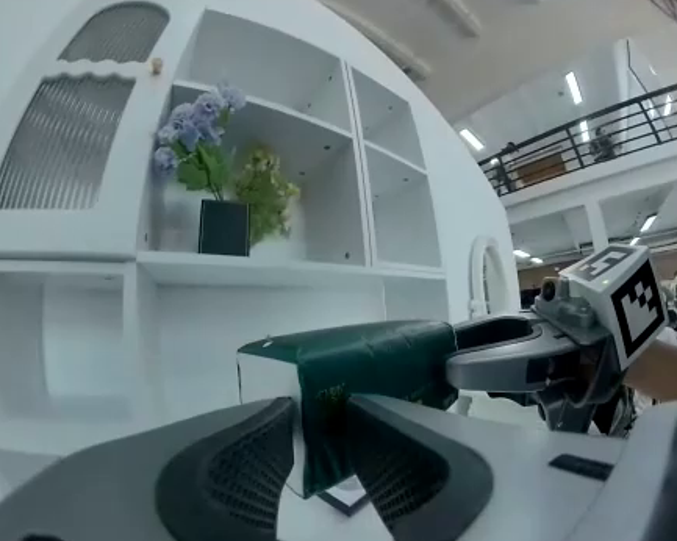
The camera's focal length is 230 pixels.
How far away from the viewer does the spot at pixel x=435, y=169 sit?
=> 128.5 centimetres
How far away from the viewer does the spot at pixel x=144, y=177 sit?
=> 24.9 centimetres
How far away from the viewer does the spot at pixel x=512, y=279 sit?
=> 186.6 centimetres
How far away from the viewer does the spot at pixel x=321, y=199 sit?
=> 61.8 centimetres
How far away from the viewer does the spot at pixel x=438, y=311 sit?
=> 65.6 centimetres
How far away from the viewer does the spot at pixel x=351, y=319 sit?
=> 72.6 centimetres
